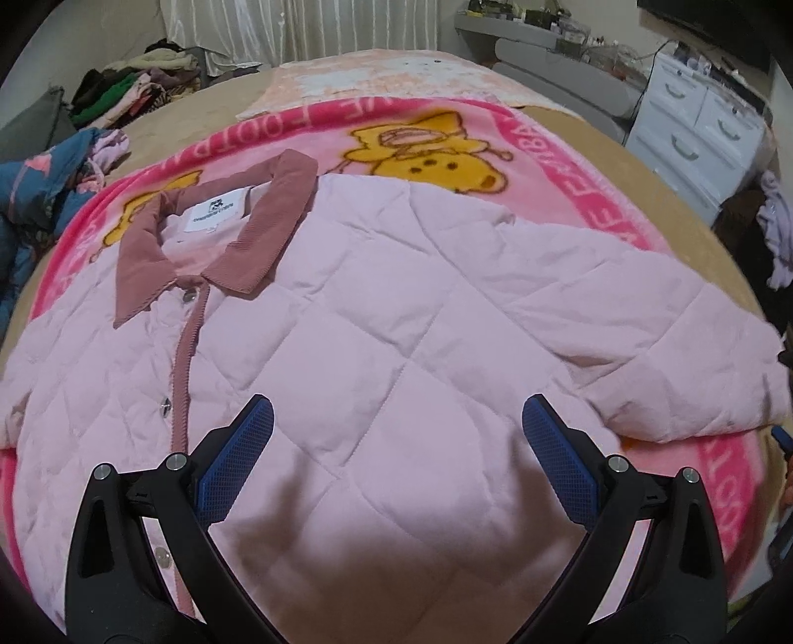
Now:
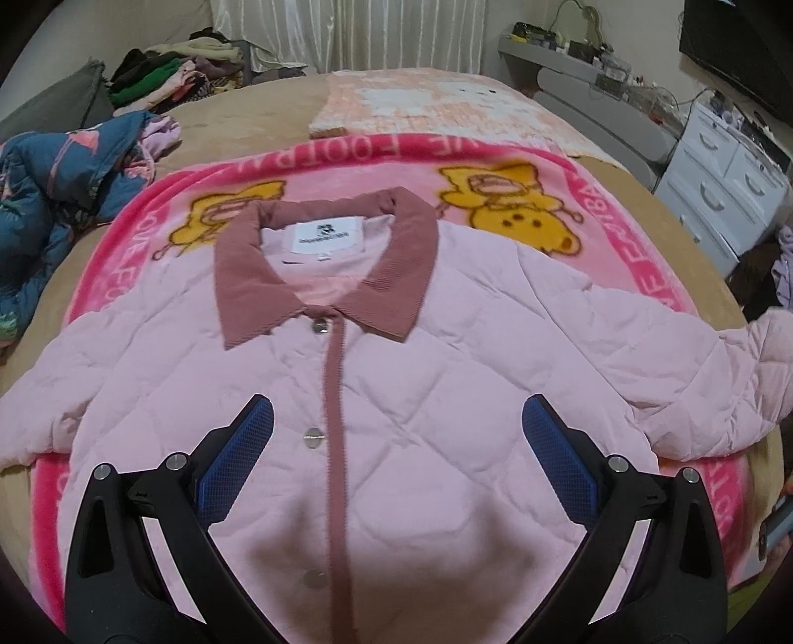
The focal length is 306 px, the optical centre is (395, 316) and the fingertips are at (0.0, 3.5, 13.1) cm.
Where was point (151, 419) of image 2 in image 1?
[64, 399]
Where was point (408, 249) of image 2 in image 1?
[275, 204]
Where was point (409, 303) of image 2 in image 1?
[264, 258]
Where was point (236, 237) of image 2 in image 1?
[136, 226]
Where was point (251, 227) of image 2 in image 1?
[150, 214]
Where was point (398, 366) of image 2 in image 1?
[245, 326]
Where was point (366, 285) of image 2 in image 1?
[230, 247]
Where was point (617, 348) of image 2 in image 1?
[541, 286]
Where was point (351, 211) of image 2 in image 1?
[242, 183]
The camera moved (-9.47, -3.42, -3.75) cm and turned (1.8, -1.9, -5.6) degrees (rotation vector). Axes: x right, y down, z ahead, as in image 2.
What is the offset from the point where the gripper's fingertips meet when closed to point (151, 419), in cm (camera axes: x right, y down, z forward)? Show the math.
Match in image 1: (64, 399)
Lens distortion: too large to triangulate
Depth by eye ≈ 18.4 cm
Right of the camera ≈ -20.4 cm
Down from the camera ≈ 8.6 cm
Offset = (right, down, depth) - fingertips = (-20.4, 8.6, 18.4) - (0.0, 3.5, 13.1) = (-20.4, 5.1, 5.3) cm
Between the fingers? no
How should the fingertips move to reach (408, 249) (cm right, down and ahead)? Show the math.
Match in image 1: (275, 204)
Lens distortion: too large to triangulate
Depth by eye ≈ 28.1 cm
Right of the camera = (x - centre x) * depth / focal length = (408 - 395) * 28.1 / 306 = 1.2 cm
Down from the camera = (y - centre y) * depth / focal length = (249 - 316) * 28.1 / 306 = -6.2 cm
Offset = (right, down, depth) - fingertips = (1.2, -6.2, 28.1) - (0.0, 3.5, 13.1) = (1.2, -9.7, 15.0) cm
Between the fingers? no
